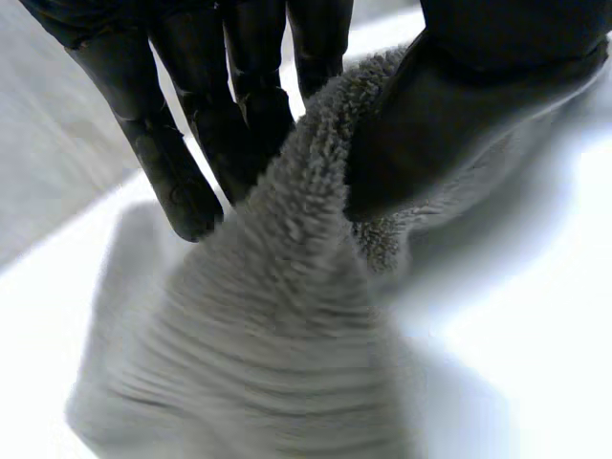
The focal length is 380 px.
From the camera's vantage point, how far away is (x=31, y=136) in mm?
533

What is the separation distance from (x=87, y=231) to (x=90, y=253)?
91mm

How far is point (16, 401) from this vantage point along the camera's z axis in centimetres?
24.7

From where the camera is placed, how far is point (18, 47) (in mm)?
514

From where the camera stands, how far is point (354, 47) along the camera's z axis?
662 mm

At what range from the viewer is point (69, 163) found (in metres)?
0.570

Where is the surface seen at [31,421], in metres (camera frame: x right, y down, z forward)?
(-0.166, 0.113, 0.224)

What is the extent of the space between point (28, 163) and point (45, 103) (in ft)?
0.301

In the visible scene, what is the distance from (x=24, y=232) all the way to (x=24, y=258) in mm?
38

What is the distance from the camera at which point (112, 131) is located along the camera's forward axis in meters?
0.608

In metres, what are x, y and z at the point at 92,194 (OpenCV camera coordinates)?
(-0.344, -0.061, 0.597)

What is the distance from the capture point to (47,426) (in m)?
0.213

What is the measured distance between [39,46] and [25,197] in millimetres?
216

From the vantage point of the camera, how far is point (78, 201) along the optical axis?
58.5cm

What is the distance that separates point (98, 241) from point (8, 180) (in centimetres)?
20.9

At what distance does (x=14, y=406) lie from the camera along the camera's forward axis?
24.2 cm

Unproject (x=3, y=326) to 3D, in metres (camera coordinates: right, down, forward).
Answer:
(-0.292, 0.090, 0.358)

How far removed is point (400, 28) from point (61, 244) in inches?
24.59
